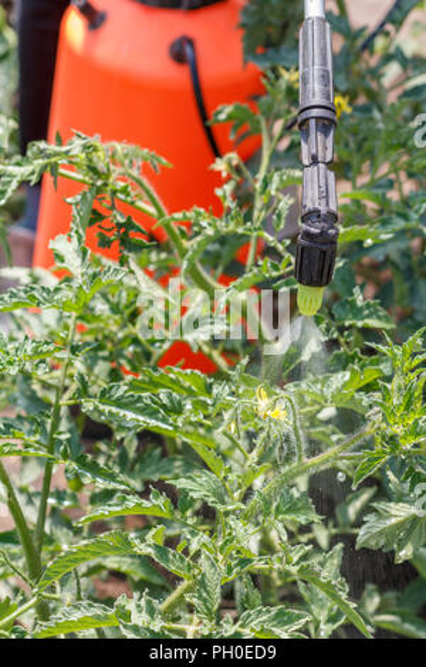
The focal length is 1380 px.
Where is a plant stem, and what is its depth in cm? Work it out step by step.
Pixel: (53, 442)
Endpoints: (39, 552), (73, 314)
Apparent span = sqrt((73 - 39)^2 + (552 - 314)^2) = 240 px
Physical span ≈ 14.8 cm
Distance = focal length * physical span / apparent span = 1380 * 14.8 / 240 = 85.1 cm
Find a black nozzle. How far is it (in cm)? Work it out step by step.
Pixel: (315, 158)
Endpoints: (315, 16), (318, 285)
Apparent span = sqrt((318 - 315)^2 + (285 - 16)^2) = 269 px
Physical span ≈ 14.5 cm
Distance = focal length * physical span / apparent span = 1380 * 14.5 / 269 = 74.4 cm
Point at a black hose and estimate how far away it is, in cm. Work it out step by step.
Pixel: (190, 58)
Endpoints: (181, 37), (217, 156)
Apparent span = sqrt((217 - 181)^2 + (156 - 37)^2) = 124 px
Physical span ≈ 11.0 cm
Distance = focal length * physical span / apparent span = 1380 * 11.0 / 124 = 122.4 cm
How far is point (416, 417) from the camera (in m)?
0.763
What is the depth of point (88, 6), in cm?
122.8
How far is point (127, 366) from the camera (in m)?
0.992
